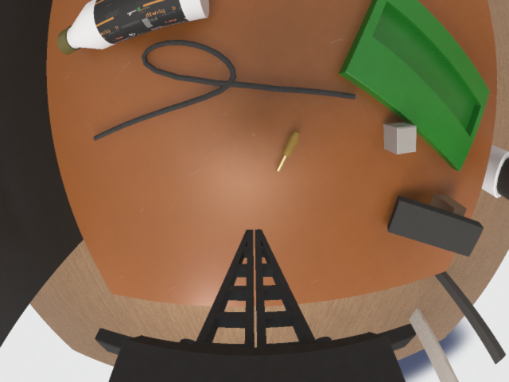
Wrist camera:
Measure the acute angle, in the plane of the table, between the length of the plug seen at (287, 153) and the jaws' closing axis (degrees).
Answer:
65
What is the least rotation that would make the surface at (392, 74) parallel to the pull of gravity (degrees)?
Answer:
90
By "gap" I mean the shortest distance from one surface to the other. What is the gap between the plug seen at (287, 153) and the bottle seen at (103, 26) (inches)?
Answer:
5
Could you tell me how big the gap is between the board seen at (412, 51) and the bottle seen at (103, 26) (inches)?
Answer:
5
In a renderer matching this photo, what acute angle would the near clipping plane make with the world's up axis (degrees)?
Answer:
66
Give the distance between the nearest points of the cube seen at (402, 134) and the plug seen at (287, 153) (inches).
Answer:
4
